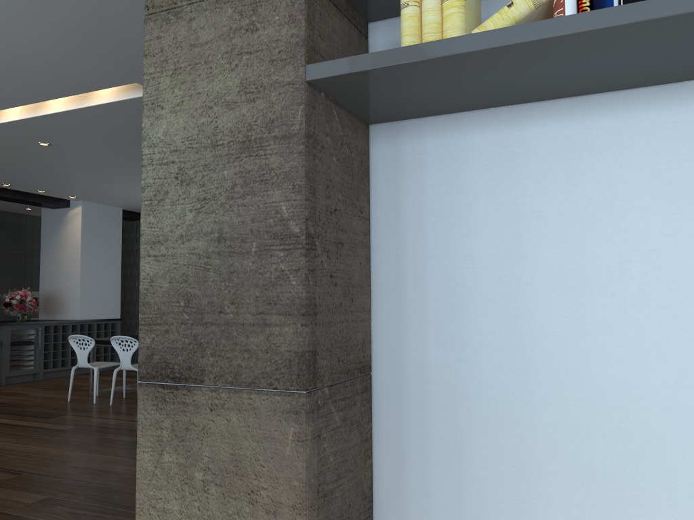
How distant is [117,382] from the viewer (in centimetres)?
927

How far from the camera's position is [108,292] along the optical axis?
35.6 feet

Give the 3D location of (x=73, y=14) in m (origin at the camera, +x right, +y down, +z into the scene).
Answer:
(-1.69, -1.52, 3.72)

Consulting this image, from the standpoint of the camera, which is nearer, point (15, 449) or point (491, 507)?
point (491, 507)

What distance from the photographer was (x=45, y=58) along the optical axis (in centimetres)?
438

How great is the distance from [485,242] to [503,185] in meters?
0.16

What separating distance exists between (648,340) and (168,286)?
47.8 inches

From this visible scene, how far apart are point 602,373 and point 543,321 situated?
19 cm

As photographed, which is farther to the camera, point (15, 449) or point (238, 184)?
point (15, 449)

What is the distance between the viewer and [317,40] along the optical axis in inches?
59.3

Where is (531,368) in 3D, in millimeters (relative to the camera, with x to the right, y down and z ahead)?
(484, 285, 1574)

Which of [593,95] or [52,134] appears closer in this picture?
[593,95]

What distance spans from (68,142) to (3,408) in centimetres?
318

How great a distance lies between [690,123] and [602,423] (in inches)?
30.1

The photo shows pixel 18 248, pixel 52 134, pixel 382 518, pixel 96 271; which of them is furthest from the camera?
pixel 18 248

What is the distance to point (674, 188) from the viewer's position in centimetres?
146

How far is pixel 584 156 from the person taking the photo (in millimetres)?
1552

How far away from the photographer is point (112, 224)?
36.1 feet

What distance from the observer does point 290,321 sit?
1.42 meters

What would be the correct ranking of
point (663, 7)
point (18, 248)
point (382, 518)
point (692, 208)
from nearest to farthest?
1. point (663, 7)
2. point (692, 208)
3. point (382, 518)
4. point (18, 248)

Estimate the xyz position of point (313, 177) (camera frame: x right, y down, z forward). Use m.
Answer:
(-0.08, -0.20, 1.46)

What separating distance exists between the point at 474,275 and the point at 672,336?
499 millimetres

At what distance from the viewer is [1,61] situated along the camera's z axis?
4.42 metres
